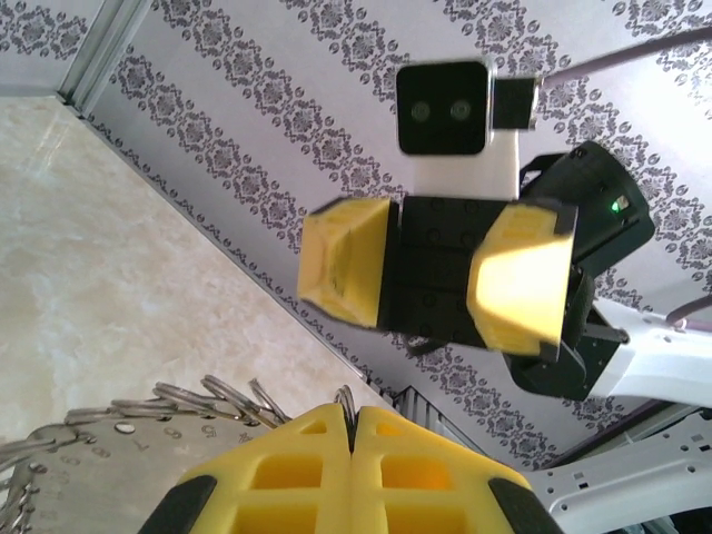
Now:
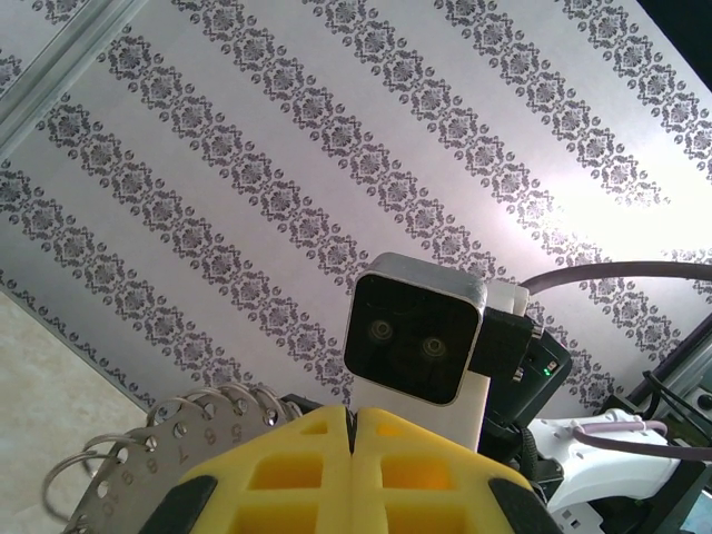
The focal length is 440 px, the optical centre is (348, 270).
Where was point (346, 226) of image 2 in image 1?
hidden
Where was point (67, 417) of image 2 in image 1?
[198, 289]
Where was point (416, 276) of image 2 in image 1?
moved
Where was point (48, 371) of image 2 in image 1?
[180, 247]
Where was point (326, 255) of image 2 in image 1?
hidden
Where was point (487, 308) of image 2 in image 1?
moved
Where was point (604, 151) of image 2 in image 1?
out of view
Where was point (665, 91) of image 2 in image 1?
out of view
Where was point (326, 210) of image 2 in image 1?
hidden
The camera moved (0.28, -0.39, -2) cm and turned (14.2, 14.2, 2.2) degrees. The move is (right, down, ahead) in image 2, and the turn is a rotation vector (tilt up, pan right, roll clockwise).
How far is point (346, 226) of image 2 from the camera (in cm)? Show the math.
Same point in image 1: hidden, so can't triangulate
Estimated depth ~ 67.8 cm
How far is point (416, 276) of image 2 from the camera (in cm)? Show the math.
Same point in image 1: it moved, so can't triangulate
Estimated depth ~ 14.5 cm
